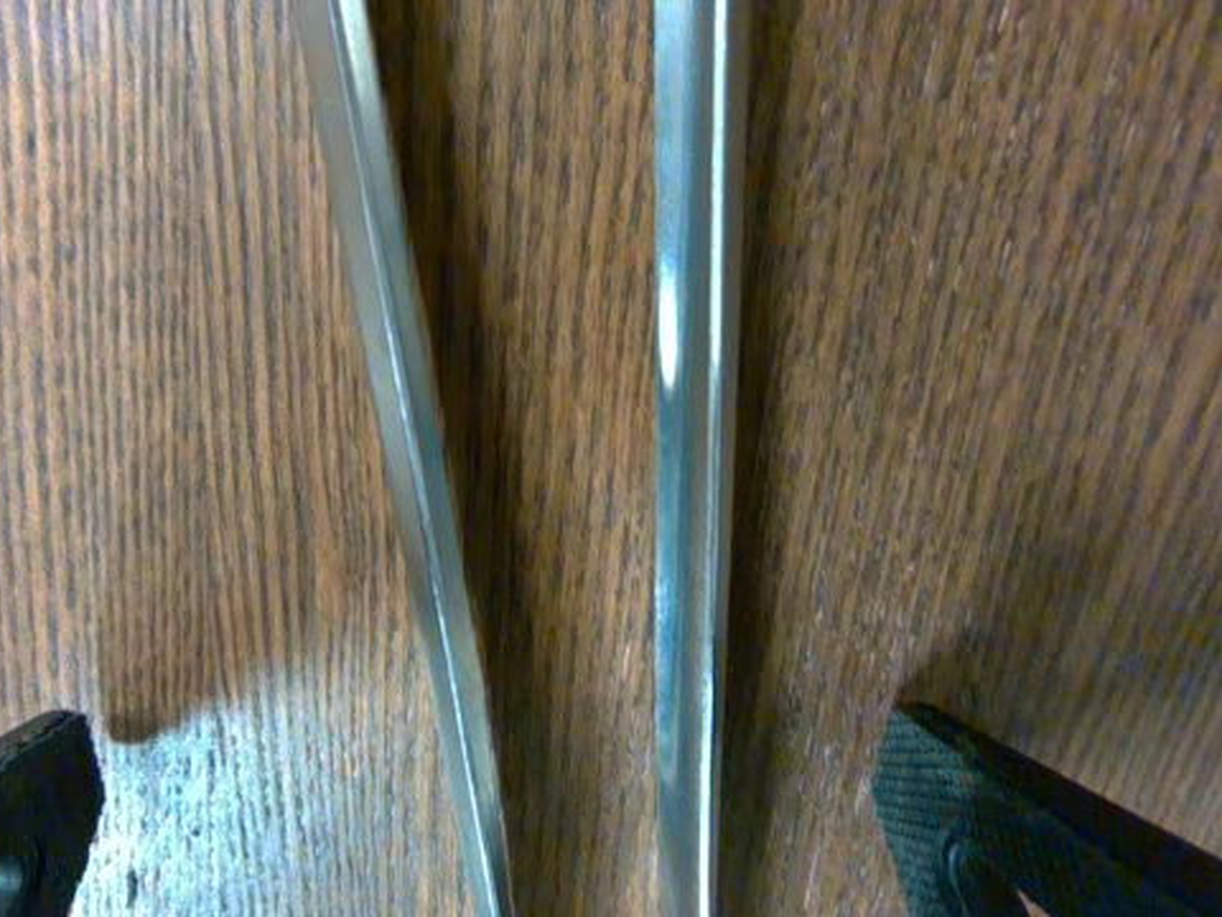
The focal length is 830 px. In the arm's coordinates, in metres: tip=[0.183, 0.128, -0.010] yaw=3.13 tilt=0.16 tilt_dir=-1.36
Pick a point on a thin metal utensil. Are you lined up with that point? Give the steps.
Thin metal utensil: at (698, 149)
Spot straight below the gripper: (487, 736)
Error right in the picture ≈ 0.019 m
Error up in the picture ≈ 0.065 m
Picture right, in the arm's axes = (cos(yaw), sin(yaw)) = (cos(3.13), sin(3.13)) = (-1.000, 0.012)
Picture up, in the arm's axes = (-sin(yaw), cos(yaw)) = (-0.012, -1.000)
Move = error right × picture right + error up × picture up = 0.019 × (-1.000, 0.012) + 0.065 × (-0.012, -1.000) = (-0.020, -0.065) m
Target = tip + move = (0.183, 0.128) + (-0.020, -0.065) = (0.163, 0.063) m
Length of the move = √((-0.020)² + (-0.065)²) = 0.068 m
Lined up (within 0.02 m)? 0.068 ≥ 0.02, so no
